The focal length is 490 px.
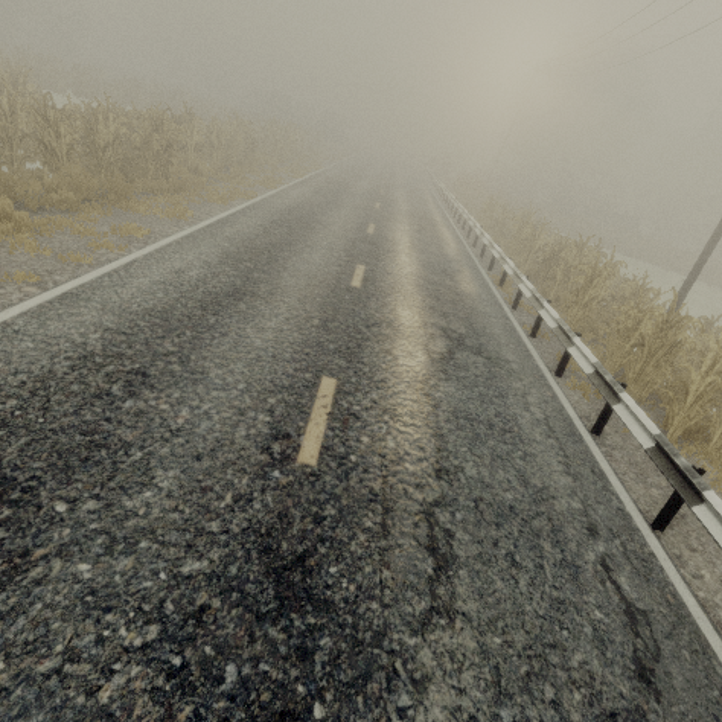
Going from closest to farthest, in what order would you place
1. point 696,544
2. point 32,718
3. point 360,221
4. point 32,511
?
point 32,718
point 32,511
point 696,544
point 360,221

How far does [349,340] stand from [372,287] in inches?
120

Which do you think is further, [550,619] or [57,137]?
[57,137]

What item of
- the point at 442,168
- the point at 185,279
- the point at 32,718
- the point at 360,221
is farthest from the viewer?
the point at 442,168

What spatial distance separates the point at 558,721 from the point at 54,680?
279cm

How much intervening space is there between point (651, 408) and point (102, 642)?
8.92 meters

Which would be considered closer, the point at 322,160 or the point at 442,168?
the point at 322,160

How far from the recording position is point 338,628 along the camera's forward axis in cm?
297

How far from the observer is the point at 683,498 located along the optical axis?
4442 mm

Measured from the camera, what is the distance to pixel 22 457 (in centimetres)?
381

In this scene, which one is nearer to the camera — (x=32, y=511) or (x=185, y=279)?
(x=32, y=511)

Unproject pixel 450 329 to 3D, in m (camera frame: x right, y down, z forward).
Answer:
(1.67, -0.55, 8.91)

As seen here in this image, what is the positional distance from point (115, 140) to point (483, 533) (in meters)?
13.7

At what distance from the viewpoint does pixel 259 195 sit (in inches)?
667

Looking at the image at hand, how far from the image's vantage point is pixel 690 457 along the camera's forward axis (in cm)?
704

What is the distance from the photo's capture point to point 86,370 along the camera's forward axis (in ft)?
16.6

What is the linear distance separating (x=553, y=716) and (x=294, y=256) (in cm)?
936

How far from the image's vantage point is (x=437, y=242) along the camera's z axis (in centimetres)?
1706

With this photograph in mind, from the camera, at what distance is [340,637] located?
9.56 feet

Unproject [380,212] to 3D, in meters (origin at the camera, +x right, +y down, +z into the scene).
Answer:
(0.84, -5.68, 19.46)
